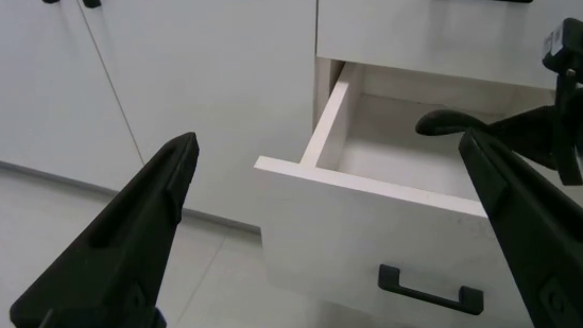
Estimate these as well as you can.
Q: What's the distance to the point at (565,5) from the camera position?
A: Around 36.5 cm.
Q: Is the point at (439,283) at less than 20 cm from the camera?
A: No.
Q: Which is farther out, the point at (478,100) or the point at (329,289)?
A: The point at (478,100).
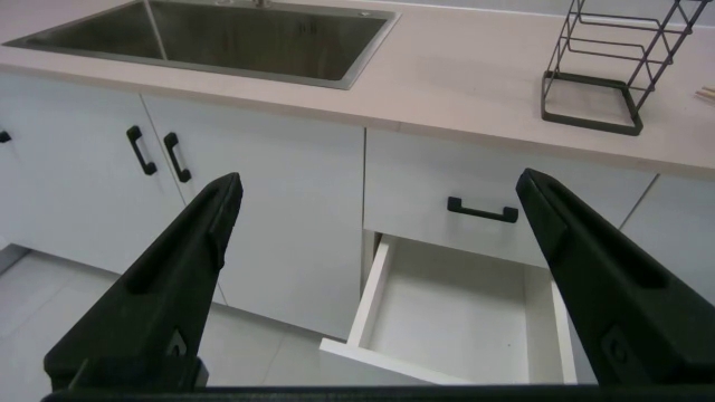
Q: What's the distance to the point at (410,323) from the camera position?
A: Around 72.3 cm.
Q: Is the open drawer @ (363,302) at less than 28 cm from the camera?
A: No.
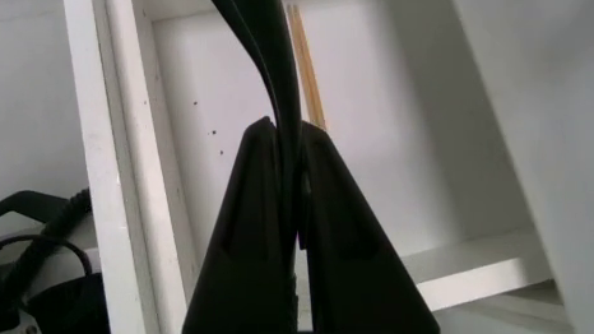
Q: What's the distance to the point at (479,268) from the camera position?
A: Around 27.8 cm.
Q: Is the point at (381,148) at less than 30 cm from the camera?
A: No.
